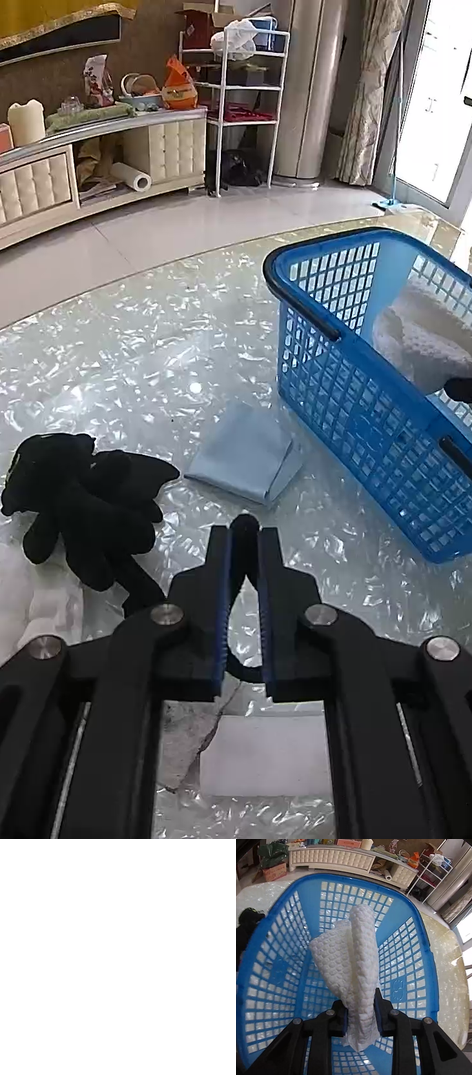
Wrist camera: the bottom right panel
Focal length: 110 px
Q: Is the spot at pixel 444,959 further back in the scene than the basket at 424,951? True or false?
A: True
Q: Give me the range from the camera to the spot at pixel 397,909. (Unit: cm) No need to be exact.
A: 14 centimetres
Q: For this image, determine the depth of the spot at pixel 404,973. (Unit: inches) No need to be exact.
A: 5 inches
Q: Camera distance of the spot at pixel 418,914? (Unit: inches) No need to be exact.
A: 5 inches
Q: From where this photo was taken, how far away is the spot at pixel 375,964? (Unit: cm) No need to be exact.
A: 9 centimetres
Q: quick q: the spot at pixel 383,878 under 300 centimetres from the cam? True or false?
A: True
